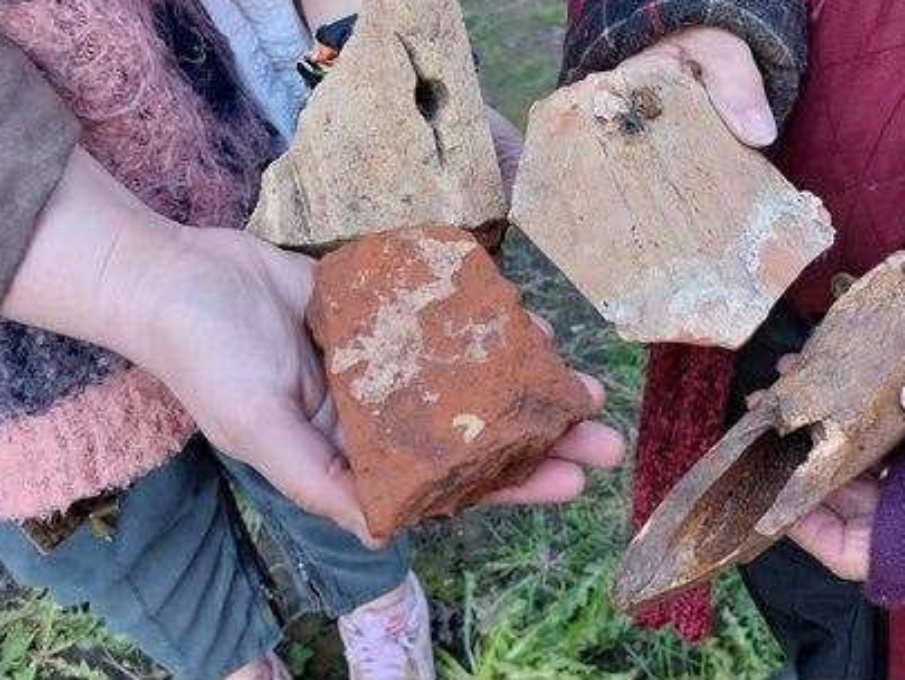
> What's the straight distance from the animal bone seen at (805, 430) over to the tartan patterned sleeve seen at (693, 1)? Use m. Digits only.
0.171
